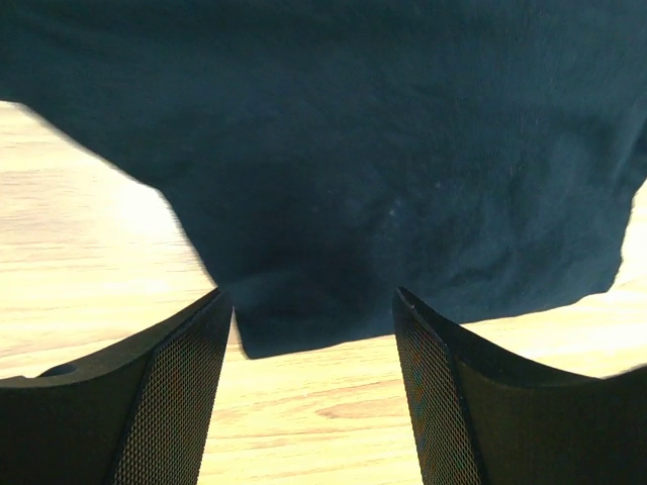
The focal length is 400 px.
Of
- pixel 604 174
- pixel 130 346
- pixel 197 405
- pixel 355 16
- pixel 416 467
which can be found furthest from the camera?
pixel 416 467

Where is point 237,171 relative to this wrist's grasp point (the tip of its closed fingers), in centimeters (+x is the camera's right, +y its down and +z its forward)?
(-2.8, -4.6, 0.1)

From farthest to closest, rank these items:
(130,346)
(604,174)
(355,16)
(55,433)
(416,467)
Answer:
(416,467) → (604,174) → (355,16) → (130,346) → (55,433)

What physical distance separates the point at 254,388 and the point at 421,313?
13.1cm

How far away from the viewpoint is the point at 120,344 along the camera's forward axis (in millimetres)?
92

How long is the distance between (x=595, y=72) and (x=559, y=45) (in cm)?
2.0

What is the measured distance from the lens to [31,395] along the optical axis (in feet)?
0.164

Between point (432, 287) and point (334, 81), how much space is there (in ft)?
0.349

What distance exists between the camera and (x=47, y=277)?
0.167m

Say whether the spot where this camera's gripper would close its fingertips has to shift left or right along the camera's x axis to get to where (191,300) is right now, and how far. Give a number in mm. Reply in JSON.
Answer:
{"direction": "left", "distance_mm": 56}

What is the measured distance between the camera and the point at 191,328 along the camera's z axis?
0.107 meters

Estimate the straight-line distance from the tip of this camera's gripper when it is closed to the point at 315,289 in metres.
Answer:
0.035

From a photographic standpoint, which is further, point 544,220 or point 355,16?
point 544,220

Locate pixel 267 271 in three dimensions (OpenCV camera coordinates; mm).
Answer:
(-26, 10, 175)

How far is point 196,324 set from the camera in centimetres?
11.1

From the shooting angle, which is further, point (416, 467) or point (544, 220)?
point (416, 467)

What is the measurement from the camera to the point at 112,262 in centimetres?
16.7

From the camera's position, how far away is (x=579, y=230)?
0.616 ft

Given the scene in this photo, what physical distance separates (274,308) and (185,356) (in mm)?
85

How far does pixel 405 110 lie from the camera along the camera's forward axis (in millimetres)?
150

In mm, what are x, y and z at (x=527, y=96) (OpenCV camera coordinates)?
(79, -59, 153)

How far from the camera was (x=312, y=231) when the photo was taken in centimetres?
16.9

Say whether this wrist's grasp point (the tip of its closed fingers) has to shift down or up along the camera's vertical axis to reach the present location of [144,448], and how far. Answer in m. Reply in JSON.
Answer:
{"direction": "down", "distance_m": 0.024}

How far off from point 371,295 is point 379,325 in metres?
0.020

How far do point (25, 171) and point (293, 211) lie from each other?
0.332ft

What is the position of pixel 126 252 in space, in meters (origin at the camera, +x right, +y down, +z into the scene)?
(-0.084, 0.002, 0.166)

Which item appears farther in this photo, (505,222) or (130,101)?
(505,222)
